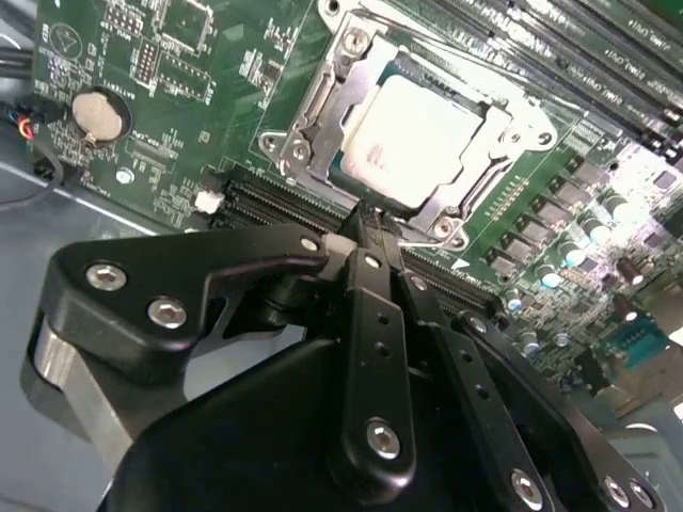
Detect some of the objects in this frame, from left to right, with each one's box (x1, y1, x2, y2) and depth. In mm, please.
- green motherboard: [33, 0, 683, 374], 183 mm
- black RAM slot: [210, 176, 495, 316], 186 mm
- black RAM slot: [429, 0, 676, 139], 150 mm
- black RAM slot: [429, 0, 663, 140], 152 mm
- silver capacitor: [504, 288, 523, 313], 202 mm
- black RAM slot: [515, 0, 683, 110], 143 mm
- silver capacitor: [519, 331, 541, 356], 214 mm
- silver capacitor: [536, 263, 562, 289], 191 mm
- black RAM slot: [554, 0, 683, 80], 143 mm
- silver capacitor: [555, 333, 571, 348], 218 mm
- silver capacitor: [558, 240, 587, 268], 183 mm
- black RAM slot: [578, 0, 683, 76], 141 mm
- silver capacitor: [581, 218, 611, 245], 176 mm
- silver capacitor: [603, 194, 648, 224], 170 mm

